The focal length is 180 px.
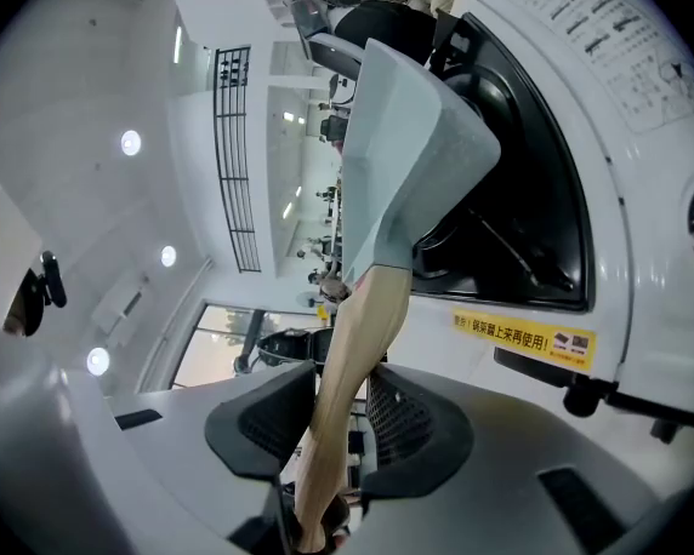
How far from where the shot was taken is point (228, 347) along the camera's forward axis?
4.020 metres

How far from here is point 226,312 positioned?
15.275 feet

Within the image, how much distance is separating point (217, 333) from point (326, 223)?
455.6 cm

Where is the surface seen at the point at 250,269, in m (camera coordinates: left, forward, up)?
(3.100, 5.459, 0.251)

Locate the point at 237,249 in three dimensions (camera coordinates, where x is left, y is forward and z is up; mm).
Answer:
(3248, 4885, 846)

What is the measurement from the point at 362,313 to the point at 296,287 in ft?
18.507

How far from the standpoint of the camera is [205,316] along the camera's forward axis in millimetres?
4382

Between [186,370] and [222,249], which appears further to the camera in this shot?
[222,249]

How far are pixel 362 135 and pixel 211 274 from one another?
6508 millimetres

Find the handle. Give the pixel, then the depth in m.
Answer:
[356,366], 0.083 m

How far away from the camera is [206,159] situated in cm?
316.7

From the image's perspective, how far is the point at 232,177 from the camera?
11.745 ft

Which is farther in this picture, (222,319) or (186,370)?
(222,319)

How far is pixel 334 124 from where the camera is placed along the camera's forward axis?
2.669m

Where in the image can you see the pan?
[411, 148]

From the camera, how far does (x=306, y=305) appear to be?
4.815 m

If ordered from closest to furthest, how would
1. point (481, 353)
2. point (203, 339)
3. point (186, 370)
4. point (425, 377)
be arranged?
point (425, 377) → point (481, 353) → point (186, 370) → point (203, 339)

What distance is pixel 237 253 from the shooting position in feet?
16.400

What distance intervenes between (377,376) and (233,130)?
4.900 meters
